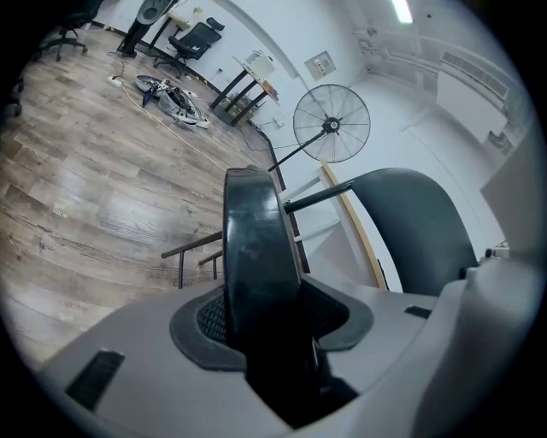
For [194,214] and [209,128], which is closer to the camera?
[194,214]

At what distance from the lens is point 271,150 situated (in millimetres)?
2819

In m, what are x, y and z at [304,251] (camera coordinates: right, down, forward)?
(0.427, 0.468, 1.611)

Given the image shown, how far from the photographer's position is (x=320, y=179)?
68.6 centimetres

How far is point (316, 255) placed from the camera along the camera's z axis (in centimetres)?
150.4

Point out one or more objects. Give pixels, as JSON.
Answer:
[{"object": "backrest", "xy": [419, 223]}]

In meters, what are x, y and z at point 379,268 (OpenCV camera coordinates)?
(0.395, 0.193, 0.376)

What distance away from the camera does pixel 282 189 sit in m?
2.244

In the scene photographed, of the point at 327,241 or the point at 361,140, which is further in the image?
the point at 327,241

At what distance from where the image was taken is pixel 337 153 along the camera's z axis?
1.227 meters

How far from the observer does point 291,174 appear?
7.400ft

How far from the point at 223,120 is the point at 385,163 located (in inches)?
92.74

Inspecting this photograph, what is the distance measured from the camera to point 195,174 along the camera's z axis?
86.7 centimetres

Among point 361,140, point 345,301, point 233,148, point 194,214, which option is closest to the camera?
point 345,301

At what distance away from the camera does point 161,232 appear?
54.2 centimetres

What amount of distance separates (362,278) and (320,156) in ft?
4.143

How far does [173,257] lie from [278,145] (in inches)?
115.11

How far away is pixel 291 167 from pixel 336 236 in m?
1.490
